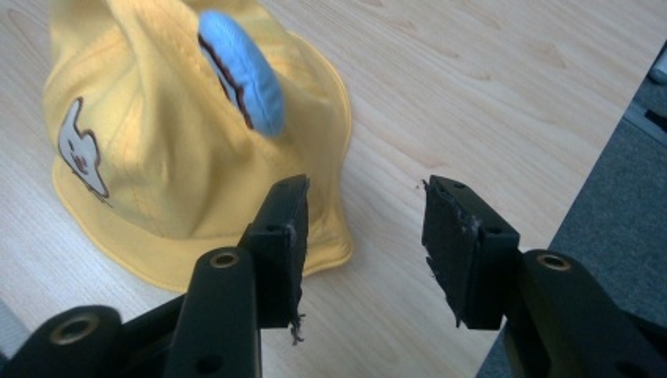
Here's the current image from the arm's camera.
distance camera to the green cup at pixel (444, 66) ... not in frame
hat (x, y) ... (181, 134)
